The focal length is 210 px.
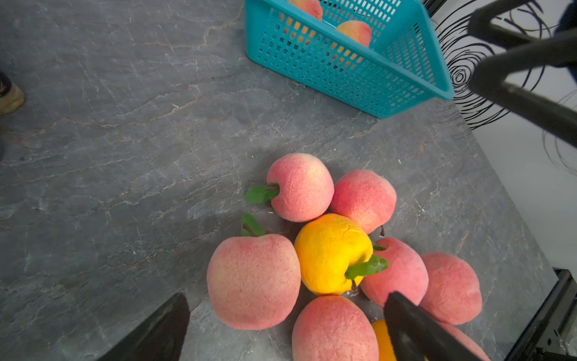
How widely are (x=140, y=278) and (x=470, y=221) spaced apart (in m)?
0.543

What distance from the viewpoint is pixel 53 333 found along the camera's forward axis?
0.149 meters

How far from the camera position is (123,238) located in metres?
0.186

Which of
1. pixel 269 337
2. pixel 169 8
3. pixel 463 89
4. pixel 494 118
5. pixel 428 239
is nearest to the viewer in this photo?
pixel 269 337

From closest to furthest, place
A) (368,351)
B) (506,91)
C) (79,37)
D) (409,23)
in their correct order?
1. (506,91)
2. (368,351)
3. (79,37)
4. (409,23)

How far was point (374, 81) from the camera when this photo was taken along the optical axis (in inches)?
12.50

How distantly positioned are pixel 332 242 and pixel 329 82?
25.0 cm

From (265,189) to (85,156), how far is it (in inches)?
6.91

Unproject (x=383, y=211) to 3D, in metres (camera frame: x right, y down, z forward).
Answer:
(0.104, 0.032, 0.228)

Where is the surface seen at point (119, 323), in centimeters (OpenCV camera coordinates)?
(-13.8, 10.9, 16.5)

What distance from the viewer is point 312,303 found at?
19.2cm

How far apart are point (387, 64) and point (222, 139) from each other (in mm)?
234

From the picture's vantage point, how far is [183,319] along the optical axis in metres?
0.089

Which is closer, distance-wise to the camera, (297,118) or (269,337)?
(269,337)

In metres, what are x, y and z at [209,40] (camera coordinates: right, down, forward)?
(-0.119, -0.196, 0.310)

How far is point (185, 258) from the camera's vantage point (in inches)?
7.87

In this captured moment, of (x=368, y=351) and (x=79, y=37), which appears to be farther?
(x=79, y=37)

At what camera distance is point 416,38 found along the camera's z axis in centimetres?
41.3

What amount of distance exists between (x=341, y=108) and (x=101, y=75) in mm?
338

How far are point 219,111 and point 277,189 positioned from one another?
0.133m

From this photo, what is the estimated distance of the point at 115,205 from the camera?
0.192 meters

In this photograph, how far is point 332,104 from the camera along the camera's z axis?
0.372 metres

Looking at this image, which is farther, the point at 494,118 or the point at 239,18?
the point at 494,118
